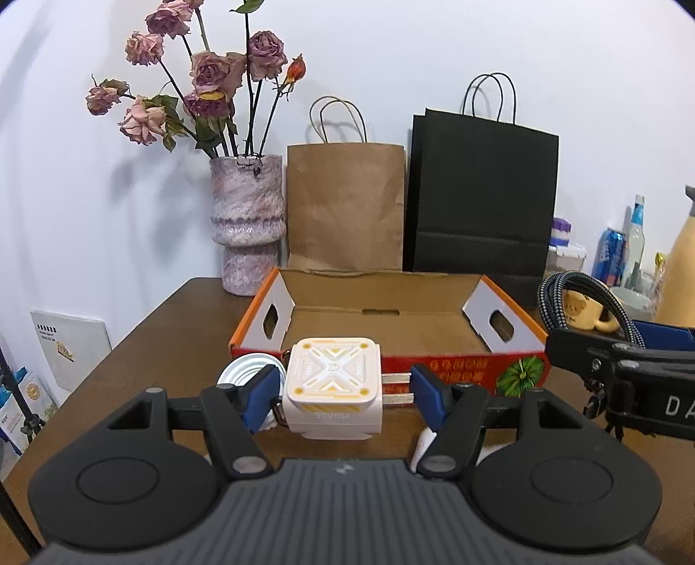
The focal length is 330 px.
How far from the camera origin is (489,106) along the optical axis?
0.514 m

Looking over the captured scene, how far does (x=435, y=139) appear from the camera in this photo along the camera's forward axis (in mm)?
451

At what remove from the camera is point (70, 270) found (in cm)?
66.1

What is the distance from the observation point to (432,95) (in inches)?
20.13

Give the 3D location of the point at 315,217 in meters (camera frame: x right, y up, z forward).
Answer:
(-0.053, 0.125, 0.550)

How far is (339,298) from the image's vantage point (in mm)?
501

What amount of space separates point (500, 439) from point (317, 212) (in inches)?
17.49

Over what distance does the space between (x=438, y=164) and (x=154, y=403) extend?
1.606 feet

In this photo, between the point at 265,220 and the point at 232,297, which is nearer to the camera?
the point at 265,220

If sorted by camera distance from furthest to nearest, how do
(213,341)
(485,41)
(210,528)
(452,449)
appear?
(485,41) > (213,341) > (452,449) > (210,528)

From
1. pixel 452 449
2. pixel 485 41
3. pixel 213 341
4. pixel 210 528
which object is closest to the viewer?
pixel 210 528

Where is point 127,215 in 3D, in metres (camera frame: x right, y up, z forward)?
(-0.500, 0.172, 0.608)

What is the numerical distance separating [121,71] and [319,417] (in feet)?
2.696

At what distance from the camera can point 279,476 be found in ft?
0.180

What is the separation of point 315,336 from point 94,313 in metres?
0.721

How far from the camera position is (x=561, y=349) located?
0.128 meters

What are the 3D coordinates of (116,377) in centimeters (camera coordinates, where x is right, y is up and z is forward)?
(-27.9, -10.7, 31.2)

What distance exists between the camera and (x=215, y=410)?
82 millimetres

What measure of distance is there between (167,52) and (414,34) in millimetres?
509

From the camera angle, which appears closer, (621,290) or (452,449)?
(452,449)

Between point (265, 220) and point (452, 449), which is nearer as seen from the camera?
point (452, 449)

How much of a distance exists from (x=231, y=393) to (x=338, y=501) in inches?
2.53

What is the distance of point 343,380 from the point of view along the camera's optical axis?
5.13 inches
